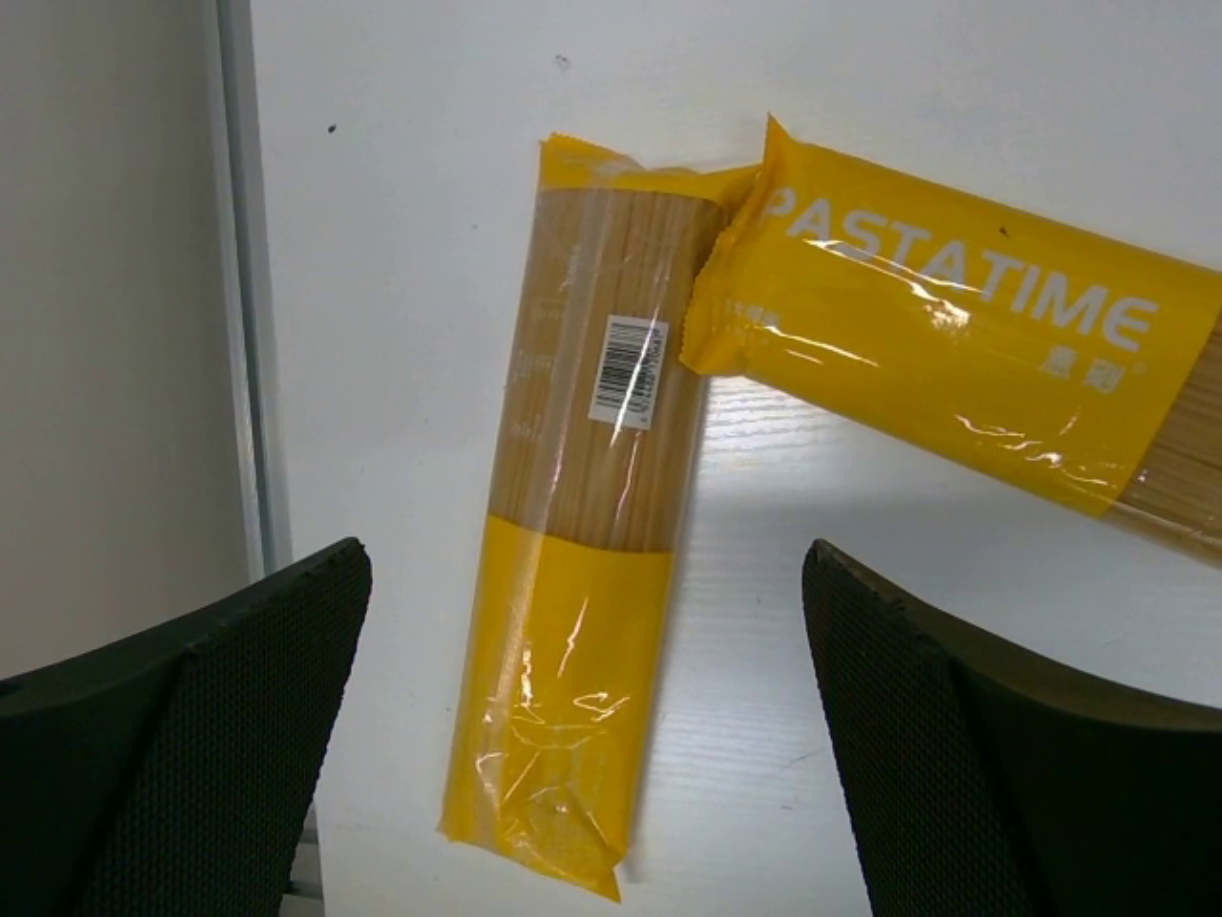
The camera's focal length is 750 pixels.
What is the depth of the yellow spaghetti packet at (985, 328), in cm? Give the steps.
Real size ≈ 8.1 cm
Edges: (943, 453), (1025, 215)
Apparent size = √((1025 − 943)² + (453 − 215)²) = 252 px
Depth = focal length × real size / apparent size = 750 × 8.1 / 252 = 24.1 cm
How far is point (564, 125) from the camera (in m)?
0.308
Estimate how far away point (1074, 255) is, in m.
0.233
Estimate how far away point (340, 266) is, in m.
0.347
